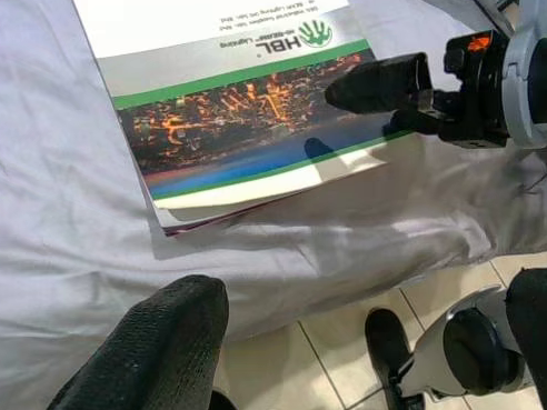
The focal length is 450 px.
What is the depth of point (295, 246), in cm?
35.9
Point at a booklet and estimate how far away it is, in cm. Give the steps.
Position in the image: (217, 73)
Edges: (118, 114), (358, 25)
Size in pixels = √((358 − 118)² + (114 − 25)²) = 256 px
True size ≈ 19.8 cm
Distance = focal length × true size ÷ size in pixels = 450 × 19.8 ÷ 256 = 34.8 cm
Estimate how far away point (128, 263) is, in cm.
30.4
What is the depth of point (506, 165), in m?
0.438
